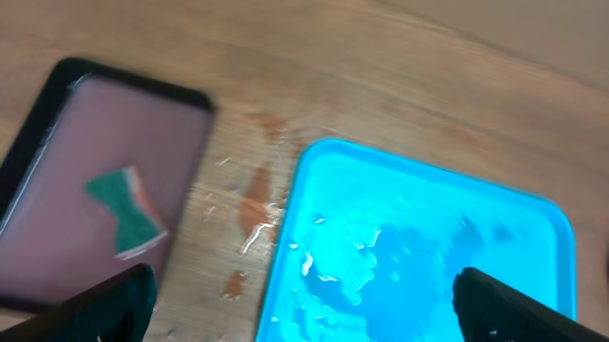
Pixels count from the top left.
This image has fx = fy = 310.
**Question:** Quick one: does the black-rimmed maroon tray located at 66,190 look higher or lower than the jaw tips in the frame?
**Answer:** higher

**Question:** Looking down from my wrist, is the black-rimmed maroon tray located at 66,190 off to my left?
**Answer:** yes

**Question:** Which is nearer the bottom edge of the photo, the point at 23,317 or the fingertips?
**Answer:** the point at 23,317

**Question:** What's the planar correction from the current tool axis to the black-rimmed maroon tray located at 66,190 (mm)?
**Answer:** 269 millimetres left / 97 millimetres down

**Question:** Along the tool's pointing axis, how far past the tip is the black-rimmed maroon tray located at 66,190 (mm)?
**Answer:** 228 millimetres

